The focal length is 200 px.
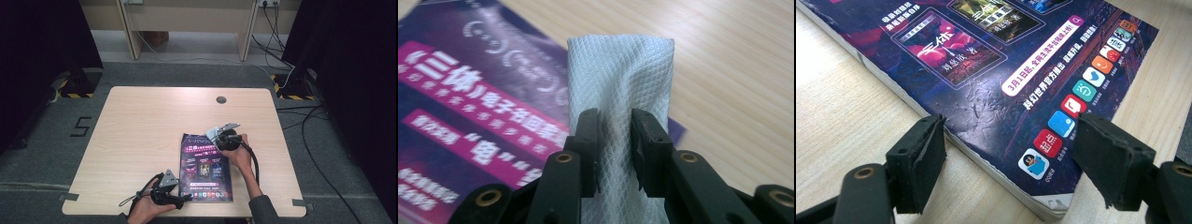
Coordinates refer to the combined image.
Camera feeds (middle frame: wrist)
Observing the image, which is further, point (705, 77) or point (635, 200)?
point (705, 77)

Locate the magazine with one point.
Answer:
(468,94)

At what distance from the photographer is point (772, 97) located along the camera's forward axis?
0.16m

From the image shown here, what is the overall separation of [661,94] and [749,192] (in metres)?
0.08

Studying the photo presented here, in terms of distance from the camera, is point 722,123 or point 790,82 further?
point 790,82

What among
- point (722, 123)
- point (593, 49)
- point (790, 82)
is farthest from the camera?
point (790, 82)

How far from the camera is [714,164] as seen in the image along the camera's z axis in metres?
0.13

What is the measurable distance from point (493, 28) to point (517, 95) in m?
0.06

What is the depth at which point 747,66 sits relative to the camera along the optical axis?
0.17 metres

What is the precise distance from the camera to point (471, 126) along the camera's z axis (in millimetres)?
126

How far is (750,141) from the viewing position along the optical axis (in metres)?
0.14

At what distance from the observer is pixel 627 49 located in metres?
0.12

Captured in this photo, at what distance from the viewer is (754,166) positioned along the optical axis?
0.13 metres

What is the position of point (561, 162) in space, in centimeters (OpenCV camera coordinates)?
(-1.1, 1.7, 6.6)

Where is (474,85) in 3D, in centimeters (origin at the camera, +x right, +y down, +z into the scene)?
(-8.2, -1.8, 13.7)

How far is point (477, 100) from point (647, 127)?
0.11m

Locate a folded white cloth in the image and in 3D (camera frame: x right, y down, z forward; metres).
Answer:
(621,70), at (0.013, -0.022, 0.107)

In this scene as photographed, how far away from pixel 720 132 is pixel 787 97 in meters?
0.07

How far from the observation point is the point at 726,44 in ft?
0.57
